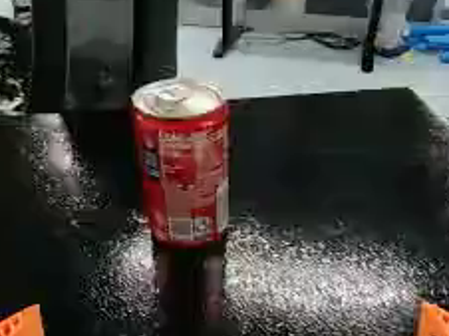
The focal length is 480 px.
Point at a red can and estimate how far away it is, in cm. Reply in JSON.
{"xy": [177, 114], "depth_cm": 27.0}
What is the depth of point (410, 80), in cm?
269.9
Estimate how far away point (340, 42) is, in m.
3.118
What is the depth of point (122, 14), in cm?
61.9
